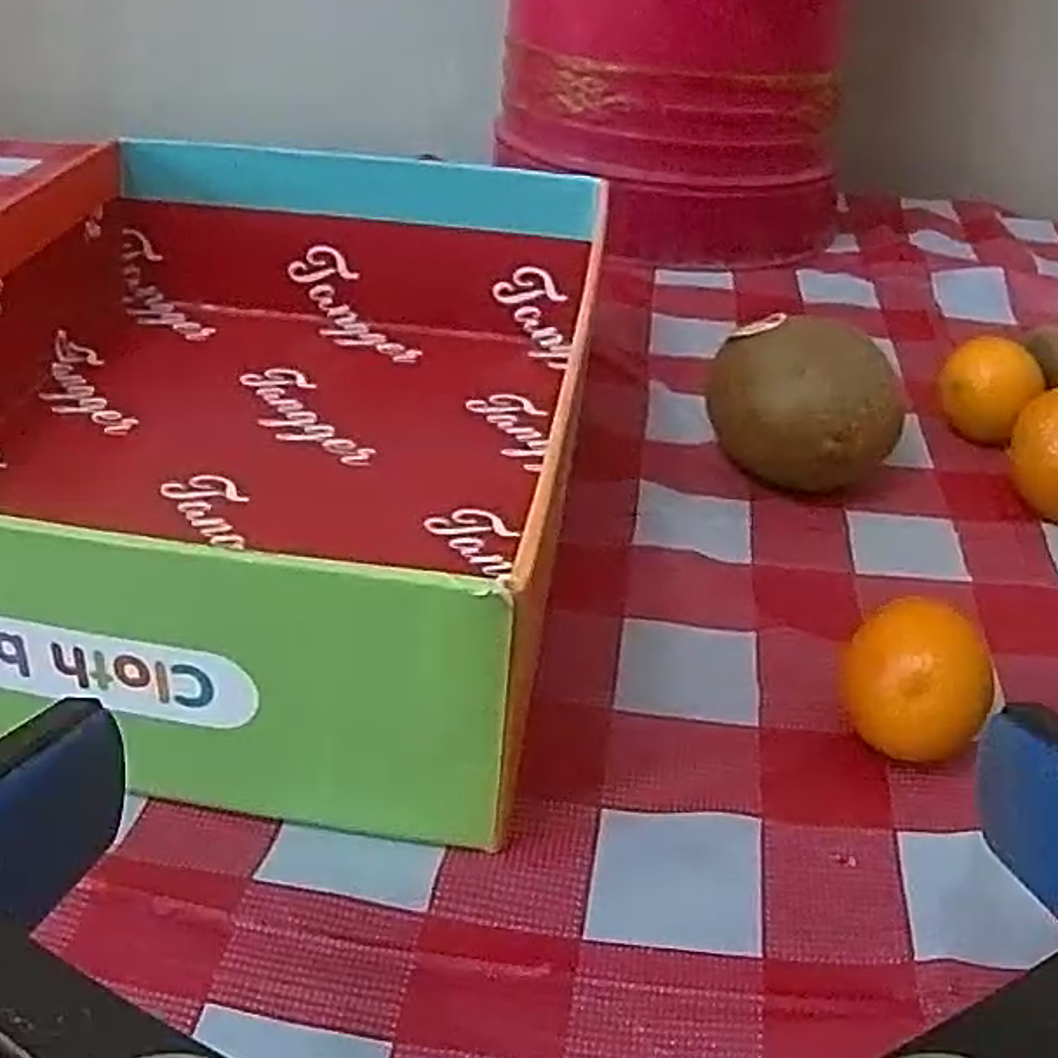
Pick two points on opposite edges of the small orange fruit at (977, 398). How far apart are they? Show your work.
Real size: about 3.2 cm
Opposite edges: (955, 430), (1017, 343)
Size in the image = sqrt((1017 - 955)^2 + (430 - 343)^2) = 107 px
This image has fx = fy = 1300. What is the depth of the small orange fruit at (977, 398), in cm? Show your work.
Depth = focal length * real size / size in the image = 1300 * 3.2 / 107 = 38.9 cm
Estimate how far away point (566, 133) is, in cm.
50.4
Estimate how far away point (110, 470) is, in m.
0.327
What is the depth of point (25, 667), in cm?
20.9
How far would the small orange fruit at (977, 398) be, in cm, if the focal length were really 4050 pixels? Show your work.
Depth = focal length * real size / size in the image = 4050 * 3.2 / 107 = 121.1 cm
